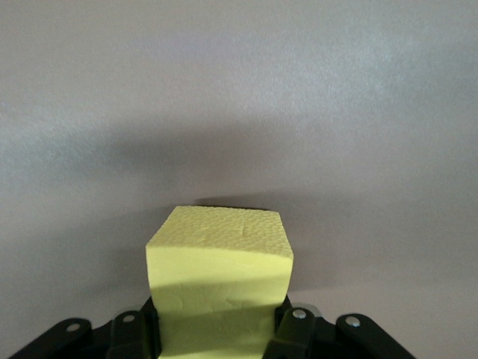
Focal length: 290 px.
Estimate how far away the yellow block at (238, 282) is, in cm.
11.7
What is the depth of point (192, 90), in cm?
16.6
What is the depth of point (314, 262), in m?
0.187
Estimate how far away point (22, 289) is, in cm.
19.6
